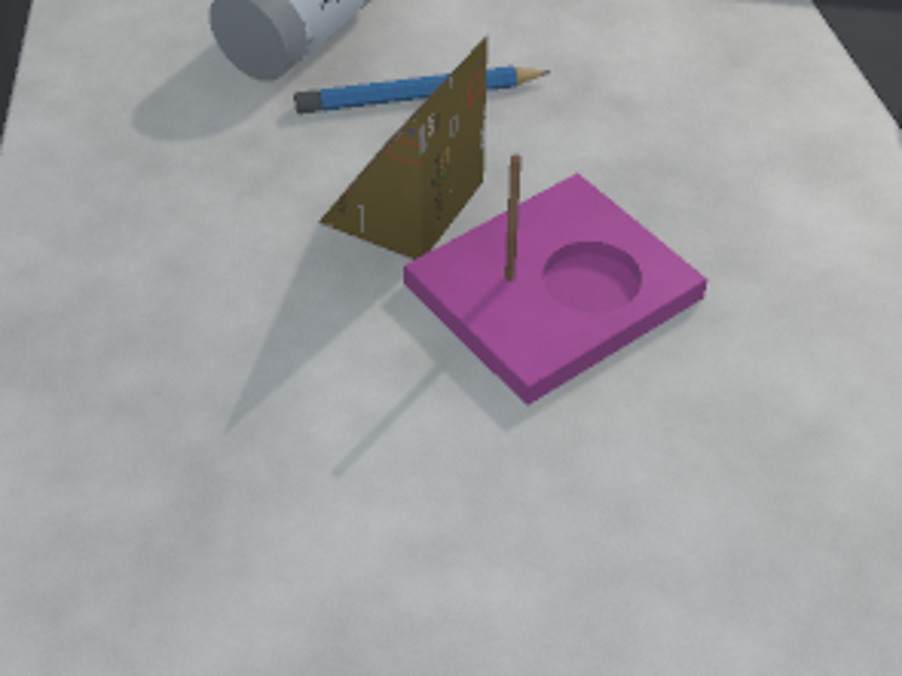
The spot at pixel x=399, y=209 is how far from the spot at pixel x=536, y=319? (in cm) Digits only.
7.3
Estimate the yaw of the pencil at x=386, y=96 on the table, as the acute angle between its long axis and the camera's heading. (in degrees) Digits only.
79
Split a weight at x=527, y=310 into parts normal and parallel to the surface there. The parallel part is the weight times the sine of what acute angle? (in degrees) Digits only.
0
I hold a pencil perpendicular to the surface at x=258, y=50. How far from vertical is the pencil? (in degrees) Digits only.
90
